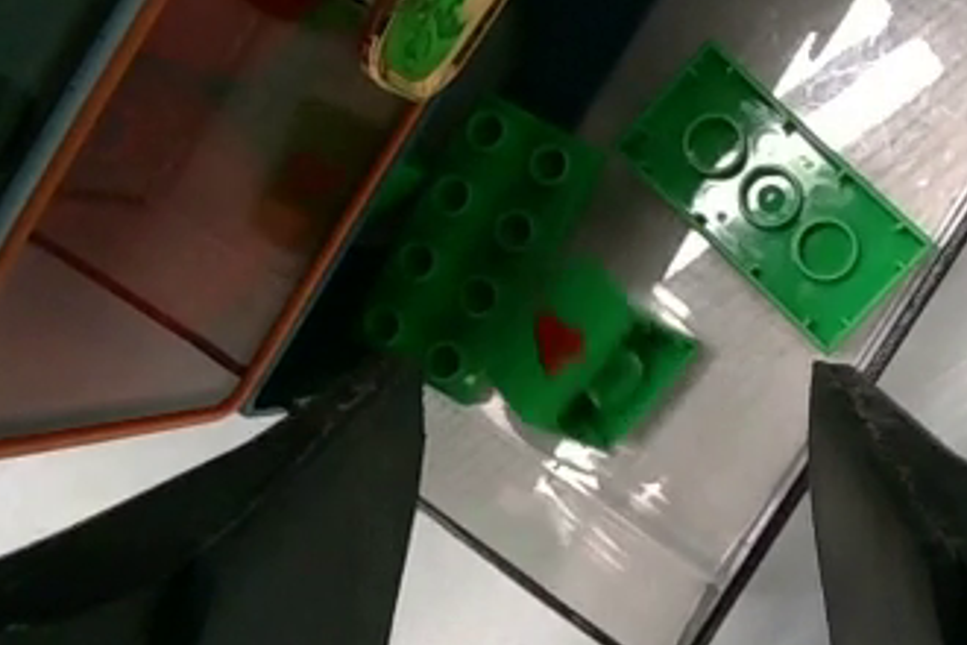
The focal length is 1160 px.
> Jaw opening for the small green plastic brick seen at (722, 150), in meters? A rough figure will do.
0.03 meters
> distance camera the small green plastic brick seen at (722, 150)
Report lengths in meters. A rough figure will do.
0.24 meters
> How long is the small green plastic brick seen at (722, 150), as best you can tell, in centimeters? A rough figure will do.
6 centimeters
